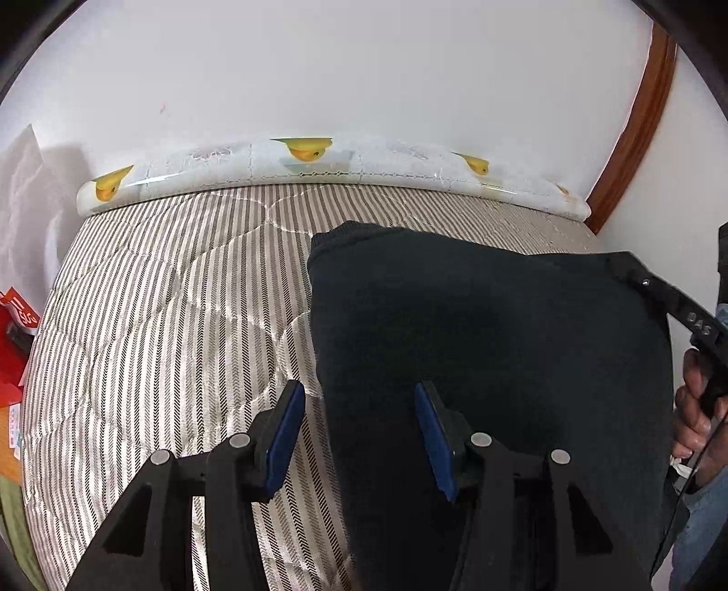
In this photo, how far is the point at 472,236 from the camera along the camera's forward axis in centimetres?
30.1

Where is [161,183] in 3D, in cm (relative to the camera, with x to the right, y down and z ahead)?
(-22.0, -14.4, 23.1)

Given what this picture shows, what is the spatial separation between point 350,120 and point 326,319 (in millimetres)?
278

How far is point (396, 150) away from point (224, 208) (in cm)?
22.2

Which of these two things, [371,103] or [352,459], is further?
[371,103]

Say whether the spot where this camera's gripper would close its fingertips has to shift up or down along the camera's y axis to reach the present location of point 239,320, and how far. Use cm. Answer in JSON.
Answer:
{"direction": "up", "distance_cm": 3.0}

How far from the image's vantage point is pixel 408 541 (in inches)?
3.42

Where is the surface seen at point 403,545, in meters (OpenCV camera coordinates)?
(0.018, 0.096, 0.086)

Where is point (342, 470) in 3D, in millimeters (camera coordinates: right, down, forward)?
(-7, 69, 110)

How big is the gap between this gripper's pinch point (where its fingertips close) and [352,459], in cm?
3.5

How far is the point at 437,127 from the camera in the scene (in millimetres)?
321

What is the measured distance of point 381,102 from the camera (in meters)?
0.282

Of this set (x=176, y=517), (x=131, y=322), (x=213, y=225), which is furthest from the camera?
(x=213, y=225)

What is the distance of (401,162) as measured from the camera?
31.2 cm

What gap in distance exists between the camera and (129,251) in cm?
19.6

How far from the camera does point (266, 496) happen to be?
6.4cm

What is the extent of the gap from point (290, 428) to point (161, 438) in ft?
0.344

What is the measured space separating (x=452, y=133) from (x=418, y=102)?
7.3 centimetres

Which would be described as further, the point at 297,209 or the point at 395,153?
the point at 395,153

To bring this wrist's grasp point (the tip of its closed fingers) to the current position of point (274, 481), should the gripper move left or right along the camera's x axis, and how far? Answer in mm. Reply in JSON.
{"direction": "left", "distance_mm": 25}

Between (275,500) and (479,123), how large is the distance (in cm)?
49.3

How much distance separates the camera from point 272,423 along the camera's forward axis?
8.6 centimetres

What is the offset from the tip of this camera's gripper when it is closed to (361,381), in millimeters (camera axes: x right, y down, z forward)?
(1, -2, 3)

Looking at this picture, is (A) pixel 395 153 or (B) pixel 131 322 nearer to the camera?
(B) pixel 131 322

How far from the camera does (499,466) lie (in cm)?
6.3

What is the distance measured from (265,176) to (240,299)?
6.38 inches

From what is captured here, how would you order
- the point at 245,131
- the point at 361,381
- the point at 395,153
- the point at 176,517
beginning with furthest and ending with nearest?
the point at 395,153 → the point at 245,131 → the point at 361,381 → the point at 176,517
